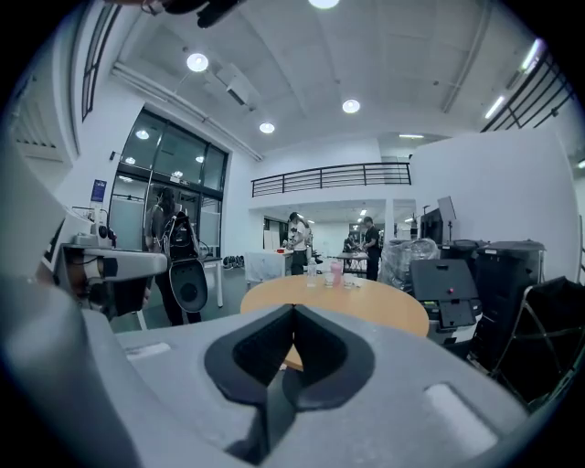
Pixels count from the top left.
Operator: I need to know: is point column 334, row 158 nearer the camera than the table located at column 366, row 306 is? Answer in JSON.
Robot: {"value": false}
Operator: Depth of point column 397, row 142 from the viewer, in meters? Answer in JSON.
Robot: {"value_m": 4.384}
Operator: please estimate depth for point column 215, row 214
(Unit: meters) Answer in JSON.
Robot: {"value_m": 4.378}
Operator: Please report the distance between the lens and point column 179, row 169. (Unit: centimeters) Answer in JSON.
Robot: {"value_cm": 317.8}
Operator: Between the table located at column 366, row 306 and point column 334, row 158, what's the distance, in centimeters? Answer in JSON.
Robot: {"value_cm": 518.6}
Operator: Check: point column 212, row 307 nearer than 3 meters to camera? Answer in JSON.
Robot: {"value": true}
